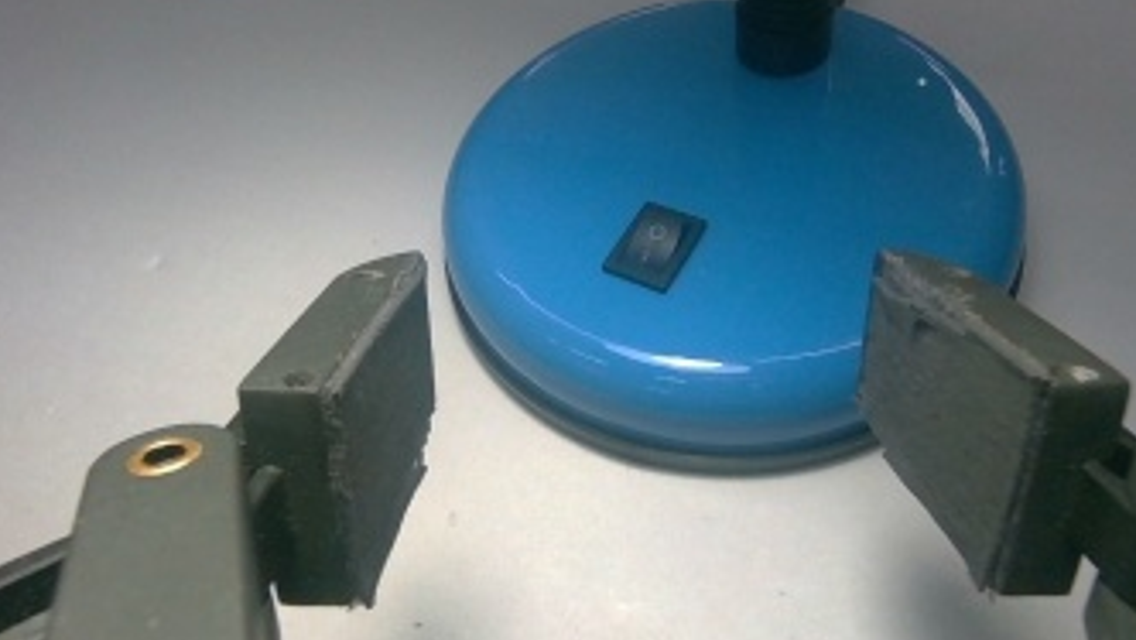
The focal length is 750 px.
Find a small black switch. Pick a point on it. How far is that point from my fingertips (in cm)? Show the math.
Where the fingertips would meet: at (653, 354), depth ≈ 11.2 cm
Small black switch: at (662, 234), depth ≈ 16.3 cm
Forward = object depth - fingertip depth = 16.3 - 11.2 = 5.1 cm
Right of the fingertips ≈ 0.6 cm
Down from the fingertips ≈ -2.3 cm
Straight-line distance = √(forward² + right² + down²) = √(5.1² + 0.6² + (-2.3)²) = 5.6 cm
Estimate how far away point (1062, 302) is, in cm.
17.1
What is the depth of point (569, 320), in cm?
15.7
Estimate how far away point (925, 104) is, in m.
0.179
